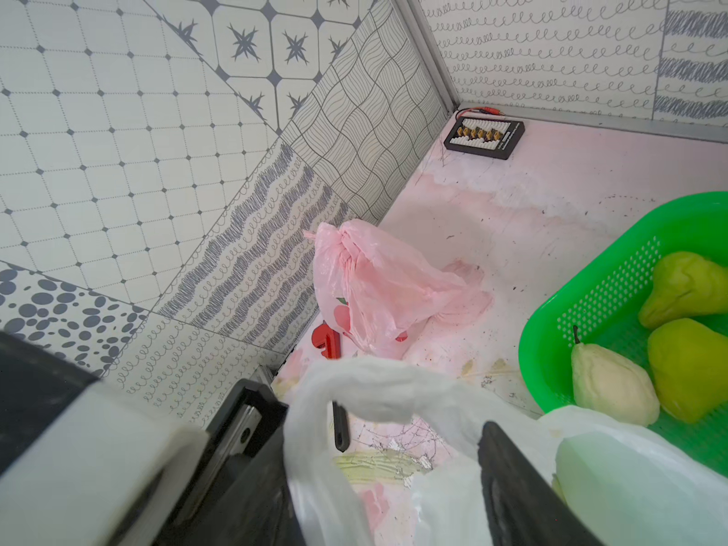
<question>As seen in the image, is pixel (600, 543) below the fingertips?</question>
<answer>yes</answer>
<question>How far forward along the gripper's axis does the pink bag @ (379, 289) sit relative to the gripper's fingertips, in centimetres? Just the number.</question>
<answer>30.5</answer>
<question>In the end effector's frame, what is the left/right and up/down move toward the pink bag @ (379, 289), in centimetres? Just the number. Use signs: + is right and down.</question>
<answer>(-0.8, 12.7)</answer>
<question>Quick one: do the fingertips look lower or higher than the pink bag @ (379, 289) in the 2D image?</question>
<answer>lower</answer>
